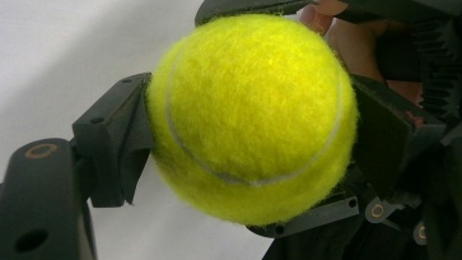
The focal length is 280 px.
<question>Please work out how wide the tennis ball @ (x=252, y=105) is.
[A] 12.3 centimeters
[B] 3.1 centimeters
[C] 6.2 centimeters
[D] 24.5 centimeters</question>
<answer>[C] 6.2 centimeters</answer>
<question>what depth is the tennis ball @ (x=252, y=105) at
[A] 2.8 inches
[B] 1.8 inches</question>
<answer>[A] 2.8 inches</answer>
